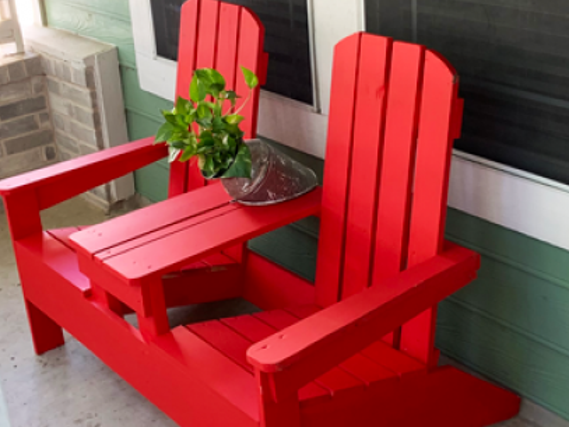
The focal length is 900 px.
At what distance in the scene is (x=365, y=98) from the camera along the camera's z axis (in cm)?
240

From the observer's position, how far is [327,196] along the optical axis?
2.58 meters

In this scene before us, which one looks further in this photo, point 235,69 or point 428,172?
point 235,69

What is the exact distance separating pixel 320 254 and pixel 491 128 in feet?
2.08

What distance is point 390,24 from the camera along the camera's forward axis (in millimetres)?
2498

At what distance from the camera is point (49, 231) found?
3102 millimetres

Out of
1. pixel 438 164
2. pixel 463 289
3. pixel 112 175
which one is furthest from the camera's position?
pixel 112 175

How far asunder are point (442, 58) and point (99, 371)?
162 centimetres

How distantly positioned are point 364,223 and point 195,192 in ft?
1.97

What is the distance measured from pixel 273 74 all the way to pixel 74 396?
1242 mm

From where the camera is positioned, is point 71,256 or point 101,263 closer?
point 101,263

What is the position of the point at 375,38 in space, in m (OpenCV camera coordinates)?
(0.24, -0.46, 2.35)

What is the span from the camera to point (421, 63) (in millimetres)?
2225

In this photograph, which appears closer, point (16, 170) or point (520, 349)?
point (520, 349)

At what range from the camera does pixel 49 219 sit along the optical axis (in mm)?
4194

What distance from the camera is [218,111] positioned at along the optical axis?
100 inches

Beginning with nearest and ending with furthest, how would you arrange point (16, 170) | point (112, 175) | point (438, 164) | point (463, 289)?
point (438, 164)
point (463, 289)
point (112, 175)
point (16, 170)

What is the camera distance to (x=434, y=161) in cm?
223

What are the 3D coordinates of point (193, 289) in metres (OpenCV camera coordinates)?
(-0.30, 0.25, 3.01)

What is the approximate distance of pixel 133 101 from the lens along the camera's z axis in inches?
153

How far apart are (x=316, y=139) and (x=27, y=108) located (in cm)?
191

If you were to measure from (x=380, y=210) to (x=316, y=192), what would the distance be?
302 millimetres

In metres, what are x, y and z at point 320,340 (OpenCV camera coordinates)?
(0.08, 0.27, 1.91)
